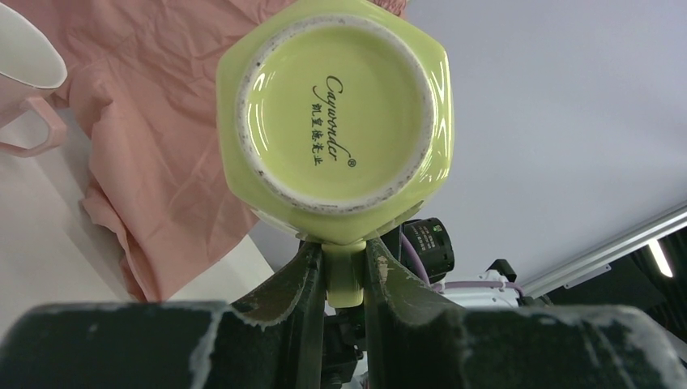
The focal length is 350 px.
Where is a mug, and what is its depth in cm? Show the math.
Pixel: (334, 104)
Endpoints: (220, 61), (423, 201)
Span in pixels = sqrt((423 - 220)^2 + (201 - 61)^2) = 247 px
Real span: about 6.7 cm
Distance from the camera = focal length * real span / span in pixels = 350 * 6.7 / 247 = 9.5 cm
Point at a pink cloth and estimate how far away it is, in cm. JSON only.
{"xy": [142, 48], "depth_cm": 38.7}
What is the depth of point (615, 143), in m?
0.670
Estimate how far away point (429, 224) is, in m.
0.334
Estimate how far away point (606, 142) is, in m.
0.670
